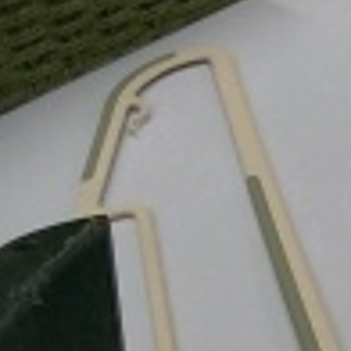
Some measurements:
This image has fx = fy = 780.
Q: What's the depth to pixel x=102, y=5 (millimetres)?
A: 471 millimetres
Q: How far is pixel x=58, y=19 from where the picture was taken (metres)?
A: 0.460 metres
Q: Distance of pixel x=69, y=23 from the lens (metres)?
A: 0.464 metres
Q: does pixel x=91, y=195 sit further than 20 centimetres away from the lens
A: Yes
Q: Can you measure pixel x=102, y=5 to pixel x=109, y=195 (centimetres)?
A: 13.9 centimetres
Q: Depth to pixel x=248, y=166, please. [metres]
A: 0.374 metres
